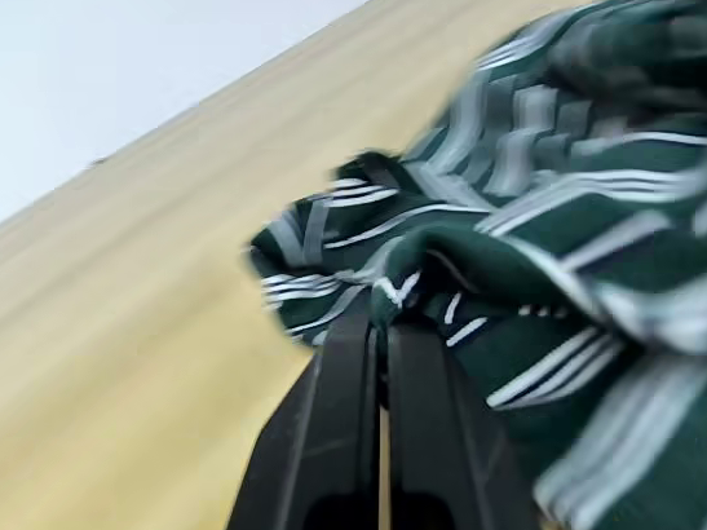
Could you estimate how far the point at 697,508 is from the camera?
69mm

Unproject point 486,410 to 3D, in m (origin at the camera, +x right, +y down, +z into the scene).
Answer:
(0.021, 0.023, 0.060)

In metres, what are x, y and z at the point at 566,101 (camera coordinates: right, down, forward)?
(0.104, -0.079, 0.188)

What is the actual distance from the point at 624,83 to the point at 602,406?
138 mm

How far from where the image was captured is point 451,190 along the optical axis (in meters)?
0.185

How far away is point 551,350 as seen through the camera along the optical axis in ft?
0.300

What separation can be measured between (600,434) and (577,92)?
0.166 m

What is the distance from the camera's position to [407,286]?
8.6cm

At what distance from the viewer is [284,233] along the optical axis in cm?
18.5

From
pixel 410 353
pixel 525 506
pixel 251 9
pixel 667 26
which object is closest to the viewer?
pixel 525 506

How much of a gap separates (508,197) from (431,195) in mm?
36

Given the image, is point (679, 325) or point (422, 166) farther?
point (422, 166)

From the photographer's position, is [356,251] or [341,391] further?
[356,251]

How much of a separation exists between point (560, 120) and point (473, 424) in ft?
0.575

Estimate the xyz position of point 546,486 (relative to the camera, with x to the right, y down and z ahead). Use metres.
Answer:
(0.043, 0.050, 0.085)

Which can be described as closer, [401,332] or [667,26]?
[401,332]

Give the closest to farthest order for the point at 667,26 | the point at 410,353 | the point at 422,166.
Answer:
the point at 410,353 < the point at 667,26 < the point at 422,166

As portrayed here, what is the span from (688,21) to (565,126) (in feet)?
0.189

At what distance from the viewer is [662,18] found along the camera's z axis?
5.23 inches

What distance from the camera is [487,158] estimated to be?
0.189m

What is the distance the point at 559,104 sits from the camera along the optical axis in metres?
0.190

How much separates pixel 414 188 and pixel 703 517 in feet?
0.517

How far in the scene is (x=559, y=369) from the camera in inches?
3.56
